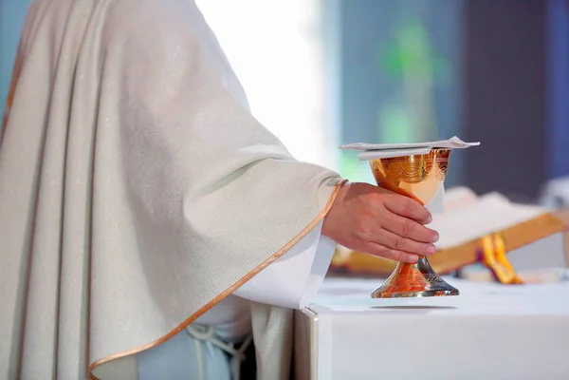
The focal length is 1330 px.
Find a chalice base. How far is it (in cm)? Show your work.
Pixel: (413, 282)
Endpoints: (372, 293), (457, 289)
Size in pixels = sqrt((457 - 372)^2 + (293 - 289)^2) = 85 px
True size: about 11.5 cm
Depth = focal length * true size / size in pixels = 1330 * 11.5 / 85 = 179.9 cm
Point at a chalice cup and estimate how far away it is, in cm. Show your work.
Pixel: (423, 192)
Endpoints: (413, 156), (413, 296)
Size in pixels = 296 - 156 = 140 px
True size: about 18.3 cm
Depth = focal length * true size / size in pixels = 1330 * 18.3 / 140 = 173.8 cm
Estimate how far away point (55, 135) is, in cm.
190.5
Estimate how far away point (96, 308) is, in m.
1.81
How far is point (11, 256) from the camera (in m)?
1.92
